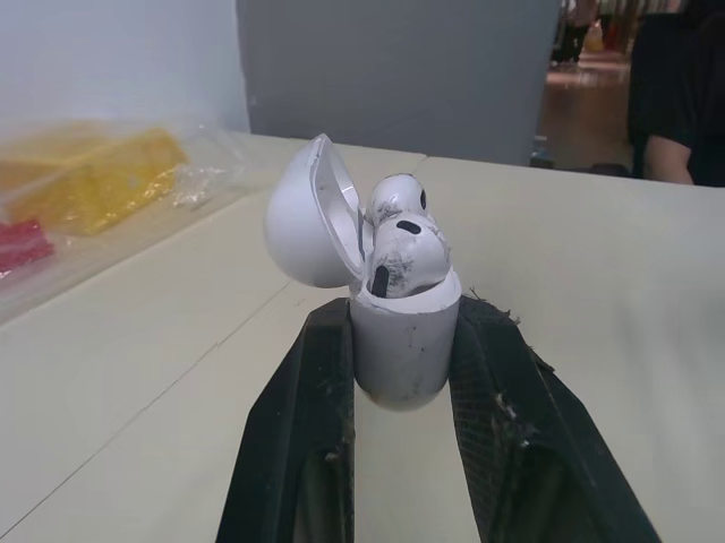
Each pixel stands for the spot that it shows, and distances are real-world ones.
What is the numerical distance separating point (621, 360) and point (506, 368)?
9.67 inches

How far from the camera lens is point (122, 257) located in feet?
1.325

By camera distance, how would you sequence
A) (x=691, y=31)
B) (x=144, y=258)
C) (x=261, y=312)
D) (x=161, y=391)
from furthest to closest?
(x=691, y=31)
(x=144, y=258)
(x=261, y=312)
(x=161, y=391)

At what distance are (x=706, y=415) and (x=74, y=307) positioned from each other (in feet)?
1.368

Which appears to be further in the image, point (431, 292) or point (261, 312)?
point (261, 312)

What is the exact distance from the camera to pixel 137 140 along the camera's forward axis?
47.5 centimetres

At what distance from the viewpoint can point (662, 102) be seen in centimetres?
88.0

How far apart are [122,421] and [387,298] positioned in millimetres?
228

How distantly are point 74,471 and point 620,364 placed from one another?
0.985 ft

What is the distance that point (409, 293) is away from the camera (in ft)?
0.238

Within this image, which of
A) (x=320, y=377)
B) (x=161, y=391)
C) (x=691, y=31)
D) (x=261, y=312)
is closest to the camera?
(x=320, y=377)

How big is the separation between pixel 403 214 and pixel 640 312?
0.294 meters

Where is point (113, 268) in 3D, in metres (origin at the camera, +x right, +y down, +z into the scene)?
(-0.217, -0.004, 0.387)

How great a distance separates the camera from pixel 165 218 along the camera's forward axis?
46.5 cm

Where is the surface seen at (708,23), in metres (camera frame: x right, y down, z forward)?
(0.659, -0.478, 0.844)

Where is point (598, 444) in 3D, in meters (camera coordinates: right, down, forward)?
(0.033, 0.024, 0.061)

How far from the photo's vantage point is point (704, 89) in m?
0.853

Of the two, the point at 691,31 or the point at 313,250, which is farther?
the point at 691,31

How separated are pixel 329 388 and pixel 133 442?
21.2 centimetres

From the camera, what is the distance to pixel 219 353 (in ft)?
0.941

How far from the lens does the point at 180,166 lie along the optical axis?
50.1 cm

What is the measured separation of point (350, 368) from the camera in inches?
2.72

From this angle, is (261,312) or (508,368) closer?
(508,368)
